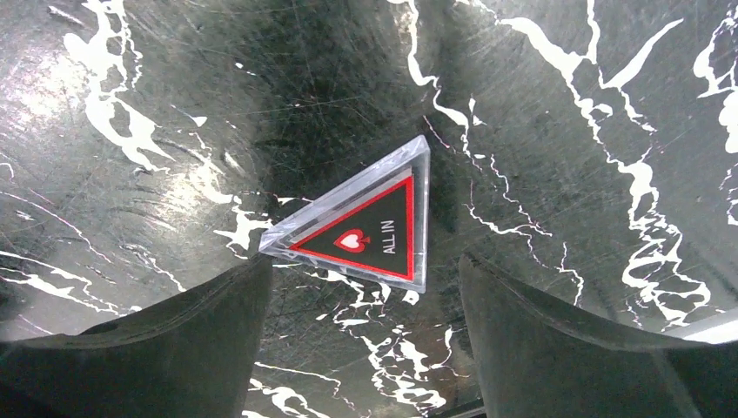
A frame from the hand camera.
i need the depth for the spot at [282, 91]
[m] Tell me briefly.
0.111 m.
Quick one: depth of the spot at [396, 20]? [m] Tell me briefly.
It's about 0.101 m away.
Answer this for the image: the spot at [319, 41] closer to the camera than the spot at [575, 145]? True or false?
True
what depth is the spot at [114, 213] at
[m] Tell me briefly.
Depth: 0.134 m.
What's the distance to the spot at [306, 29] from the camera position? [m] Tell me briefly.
Roughly 0.100 m.
